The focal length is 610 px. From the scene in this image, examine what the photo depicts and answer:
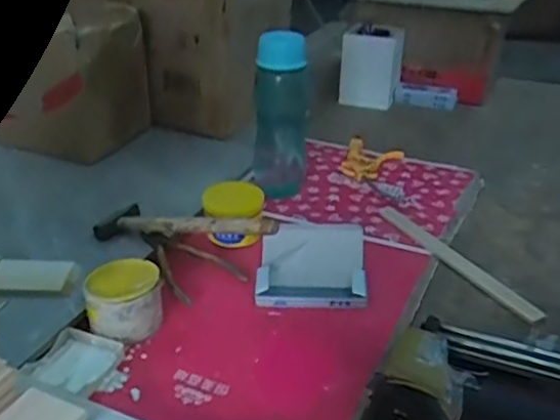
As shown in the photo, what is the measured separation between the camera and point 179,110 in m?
1.176

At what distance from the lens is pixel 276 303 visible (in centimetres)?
69.4

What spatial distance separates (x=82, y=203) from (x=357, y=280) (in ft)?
1.419

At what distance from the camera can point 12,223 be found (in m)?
0.814

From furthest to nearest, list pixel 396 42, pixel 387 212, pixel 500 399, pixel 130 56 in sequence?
pixel 396 42 → pixel 130 56 → pixel 387 212 → pixel 500 399

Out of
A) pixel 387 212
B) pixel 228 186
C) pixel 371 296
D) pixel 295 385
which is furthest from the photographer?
pixel 387 212

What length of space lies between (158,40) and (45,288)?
23.57 inches

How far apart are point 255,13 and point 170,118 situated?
259 mm

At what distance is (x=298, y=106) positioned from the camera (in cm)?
92.1

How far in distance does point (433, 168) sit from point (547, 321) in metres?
0.449

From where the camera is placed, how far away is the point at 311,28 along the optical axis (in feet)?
6.636

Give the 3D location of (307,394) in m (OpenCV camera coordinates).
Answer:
(0.026, 0.173, 0.573)

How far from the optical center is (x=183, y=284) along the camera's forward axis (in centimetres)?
72.4

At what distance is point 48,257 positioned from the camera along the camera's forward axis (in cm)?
75.9

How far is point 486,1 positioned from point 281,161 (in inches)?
40.99

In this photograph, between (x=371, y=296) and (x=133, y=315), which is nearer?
(x=133, y=315)

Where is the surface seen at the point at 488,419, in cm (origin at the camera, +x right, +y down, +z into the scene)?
(17.1, 17.1, 49.9)

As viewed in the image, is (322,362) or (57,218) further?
(57,218)

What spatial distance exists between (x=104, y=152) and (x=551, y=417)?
78.6 centimetres

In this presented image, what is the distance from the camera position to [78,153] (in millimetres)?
1003

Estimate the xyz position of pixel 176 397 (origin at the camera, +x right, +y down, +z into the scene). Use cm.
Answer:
(-9.8, 17.8, 57.9)

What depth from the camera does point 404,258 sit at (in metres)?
0.789

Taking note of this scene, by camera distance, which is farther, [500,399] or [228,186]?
[228,186]
